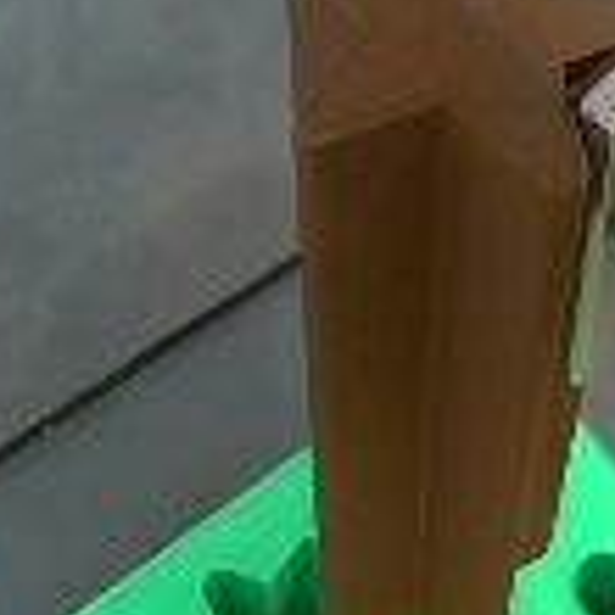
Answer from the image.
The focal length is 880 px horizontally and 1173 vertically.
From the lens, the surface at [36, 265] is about 382 mm away.
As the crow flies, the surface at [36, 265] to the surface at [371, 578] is 255 mm.
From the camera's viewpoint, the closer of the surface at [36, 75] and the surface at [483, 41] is the surface at [483, 41].
